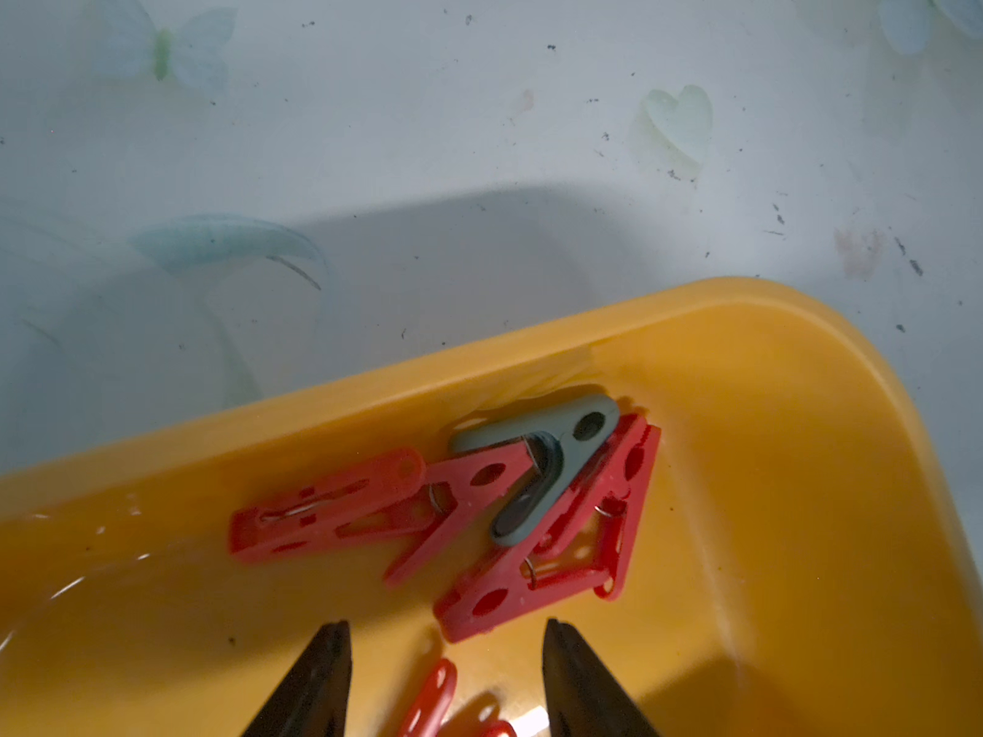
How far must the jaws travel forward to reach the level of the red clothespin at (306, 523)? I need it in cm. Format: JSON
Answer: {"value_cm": 2.4}
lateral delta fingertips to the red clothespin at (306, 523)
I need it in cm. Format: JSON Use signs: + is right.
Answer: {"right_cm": -3.9}
